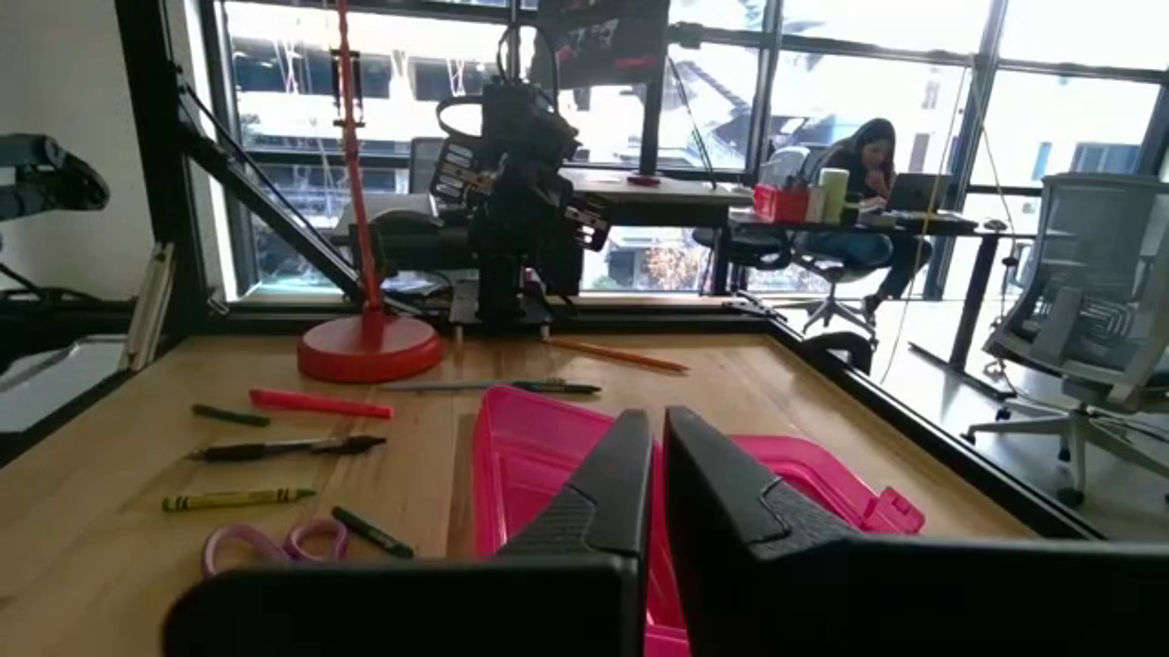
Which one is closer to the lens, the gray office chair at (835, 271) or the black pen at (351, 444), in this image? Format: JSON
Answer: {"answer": "black pen"}
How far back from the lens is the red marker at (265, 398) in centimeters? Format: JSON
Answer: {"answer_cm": 52.4}
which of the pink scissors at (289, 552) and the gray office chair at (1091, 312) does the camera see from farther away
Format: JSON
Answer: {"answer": "gray office chair"}
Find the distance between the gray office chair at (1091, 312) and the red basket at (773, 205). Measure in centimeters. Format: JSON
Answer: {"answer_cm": 112.1}
